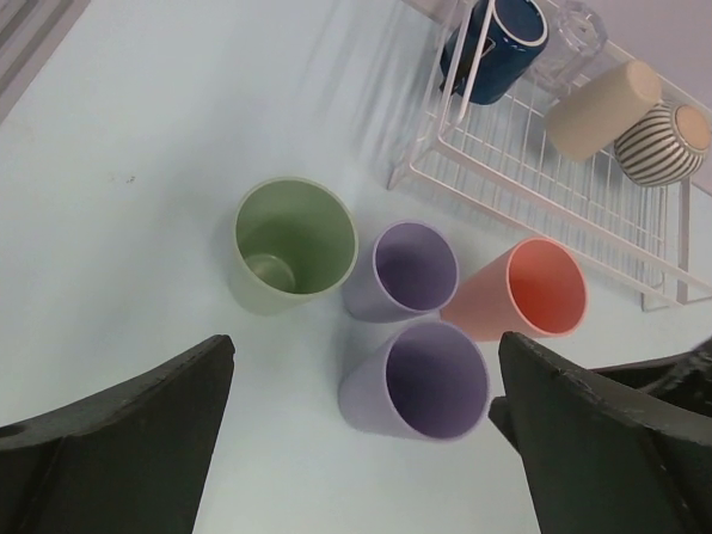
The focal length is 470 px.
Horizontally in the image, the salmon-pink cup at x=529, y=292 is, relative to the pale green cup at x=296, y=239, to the right.
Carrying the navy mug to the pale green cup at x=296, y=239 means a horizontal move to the left in the frame.
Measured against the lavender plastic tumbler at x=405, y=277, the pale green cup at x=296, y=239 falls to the left in the image.
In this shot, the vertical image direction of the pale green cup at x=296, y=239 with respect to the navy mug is down.
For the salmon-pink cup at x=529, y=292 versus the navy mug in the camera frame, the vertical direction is down.
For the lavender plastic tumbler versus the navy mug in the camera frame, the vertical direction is down.
